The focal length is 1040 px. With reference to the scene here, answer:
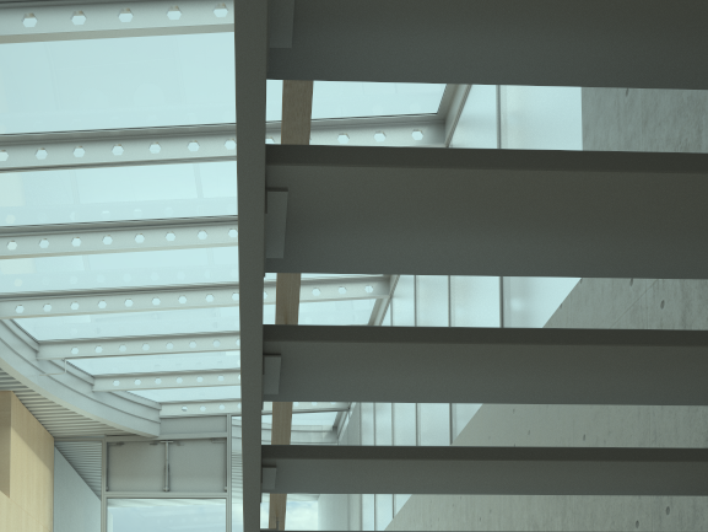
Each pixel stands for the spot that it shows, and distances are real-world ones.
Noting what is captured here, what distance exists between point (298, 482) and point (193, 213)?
7.56 meters

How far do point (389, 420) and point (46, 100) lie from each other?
17.6 ft

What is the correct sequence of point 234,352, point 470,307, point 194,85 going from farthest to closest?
point 234,352 > point 194,85 > point 470,307

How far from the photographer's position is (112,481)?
16389 mm

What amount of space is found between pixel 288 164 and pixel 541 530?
389cm

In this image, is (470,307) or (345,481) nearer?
(345,481)

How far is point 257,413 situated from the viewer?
101 inches

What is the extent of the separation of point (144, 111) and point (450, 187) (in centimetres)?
689

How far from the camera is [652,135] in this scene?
4475mm

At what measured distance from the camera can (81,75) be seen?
8207 mm

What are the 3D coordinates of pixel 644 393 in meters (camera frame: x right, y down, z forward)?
(0.78, 0.33, 2.87)

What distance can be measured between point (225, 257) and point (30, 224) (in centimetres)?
209

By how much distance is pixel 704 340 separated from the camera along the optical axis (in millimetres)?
2536

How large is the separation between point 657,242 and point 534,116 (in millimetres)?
4173

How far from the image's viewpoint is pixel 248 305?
2.26 m

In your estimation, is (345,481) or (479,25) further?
(345,481)

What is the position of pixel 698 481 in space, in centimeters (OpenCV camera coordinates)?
(104, 62, 317)

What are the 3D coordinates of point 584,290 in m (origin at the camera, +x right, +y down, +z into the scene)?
(1.07, 0.12, 5.13)

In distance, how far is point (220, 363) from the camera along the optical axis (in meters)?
15.1

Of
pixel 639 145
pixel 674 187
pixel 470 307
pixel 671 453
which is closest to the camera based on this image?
pixel 674 187

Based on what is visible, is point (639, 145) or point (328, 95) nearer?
point (639, 145)

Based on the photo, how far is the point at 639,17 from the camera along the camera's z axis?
1.99 m

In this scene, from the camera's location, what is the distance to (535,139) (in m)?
6.42
